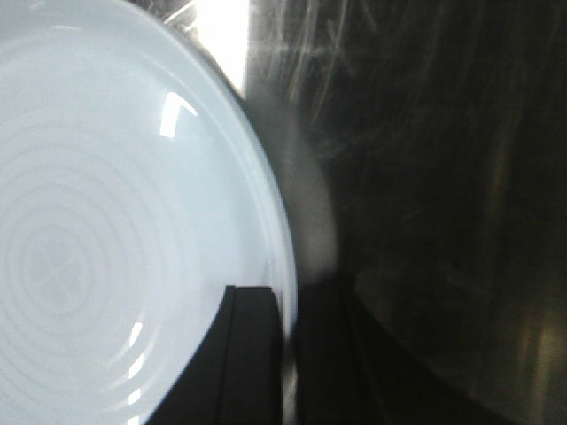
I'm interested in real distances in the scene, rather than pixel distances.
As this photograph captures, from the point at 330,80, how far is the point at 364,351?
8.0 centimetres

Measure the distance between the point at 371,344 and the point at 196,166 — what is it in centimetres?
8.2

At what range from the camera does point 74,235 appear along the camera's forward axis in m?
0.16

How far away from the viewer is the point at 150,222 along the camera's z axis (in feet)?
0.49

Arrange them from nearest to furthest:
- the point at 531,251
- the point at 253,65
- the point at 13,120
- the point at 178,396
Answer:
the point at 178,396, the point at 531,251, the point at 253,65, the point at 13,120

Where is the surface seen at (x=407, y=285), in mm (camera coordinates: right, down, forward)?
(35, 25, 125)

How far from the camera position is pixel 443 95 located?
4.81 inches

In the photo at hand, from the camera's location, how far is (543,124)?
0.371ft

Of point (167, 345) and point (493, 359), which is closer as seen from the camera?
point (493, 359)

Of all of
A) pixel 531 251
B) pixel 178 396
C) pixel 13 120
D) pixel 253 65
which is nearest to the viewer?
pixel 178 396

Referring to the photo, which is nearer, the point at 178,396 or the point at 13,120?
the point at 178,396

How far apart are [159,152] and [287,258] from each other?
5.5 centimetres

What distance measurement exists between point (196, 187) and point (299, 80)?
0.154 ft

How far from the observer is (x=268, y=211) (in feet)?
0.44

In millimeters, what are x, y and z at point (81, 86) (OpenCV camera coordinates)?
(-70, -39, 152)

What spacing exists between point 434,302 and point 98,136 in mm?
120

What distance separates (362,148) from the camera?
128 mm

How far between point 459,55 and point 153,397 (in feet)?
0.47

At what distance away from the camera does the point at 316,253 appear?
134 mm

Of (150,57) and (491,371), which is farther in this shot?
(150,57)

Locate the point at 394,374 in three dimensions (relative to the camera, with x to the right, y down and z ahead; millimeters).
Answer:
(19, 30, 74)

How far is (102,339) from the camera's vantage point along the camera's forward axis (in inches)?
6.18

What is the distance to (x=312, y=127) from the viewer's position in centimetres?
13.3
